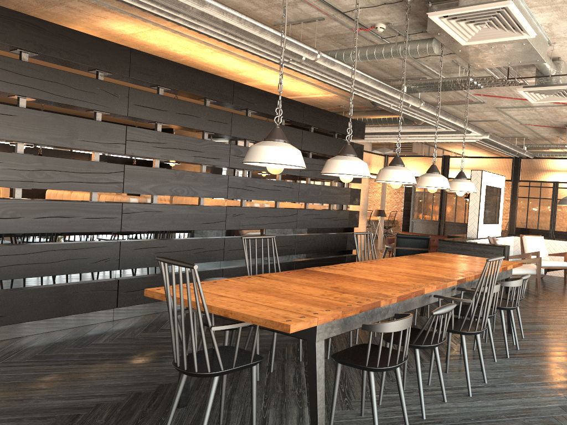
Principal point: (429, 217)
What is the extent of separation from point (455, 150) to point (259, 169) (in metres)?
8.55

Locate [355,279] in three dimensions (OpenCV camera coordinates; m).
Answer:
(-0.56, 0.47, 3.50)

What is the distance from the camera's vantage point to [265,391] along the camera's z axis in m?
3.24

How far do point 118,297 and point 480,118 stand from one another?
6429 millimetres

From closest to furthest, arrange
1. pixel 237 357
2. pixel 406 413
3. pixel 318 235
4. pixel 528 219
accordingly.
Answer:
1. pixel 237 357
2. pixel 406 413
3. pixel 318 235
4. pixel 528 219

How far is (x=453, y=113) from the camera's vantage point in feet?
27.9

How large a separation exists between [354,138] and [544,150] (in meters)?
6.50

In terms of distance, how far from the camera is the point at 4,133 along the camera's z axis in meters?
3.77

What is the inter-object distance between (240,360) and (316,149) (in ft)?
16.0

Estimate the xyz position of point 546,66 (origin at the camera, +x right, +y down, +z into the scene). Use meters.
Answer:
(1.21, -1.56, 4.77)

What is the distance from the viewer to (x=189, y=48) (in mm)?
5633

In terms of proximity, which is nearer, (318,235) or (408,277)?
(408,277)

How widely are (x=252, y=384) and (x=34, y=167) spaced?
3100 millimetres

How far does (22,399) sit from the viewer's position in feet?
9.48

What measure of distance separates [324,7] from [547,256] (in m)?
6.98

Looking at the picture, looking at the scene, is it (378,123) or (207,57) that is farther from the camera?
(378,123)

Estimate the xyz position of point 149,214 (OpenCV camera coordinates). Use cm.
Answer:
(-295, -2, 485)

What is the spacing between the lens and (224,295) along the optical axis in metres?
2.65

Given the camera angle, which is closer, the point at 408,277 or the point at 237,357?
the point at 237,357

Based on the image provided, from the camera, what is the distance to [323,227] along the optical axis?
23.9 feet

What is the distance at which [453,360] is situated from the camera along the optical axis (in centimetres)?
416

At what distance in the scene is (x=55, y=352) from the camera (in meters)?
3.71

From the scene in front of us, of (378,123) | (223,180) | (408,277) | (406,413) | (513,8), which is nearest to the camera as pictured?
(406,413)
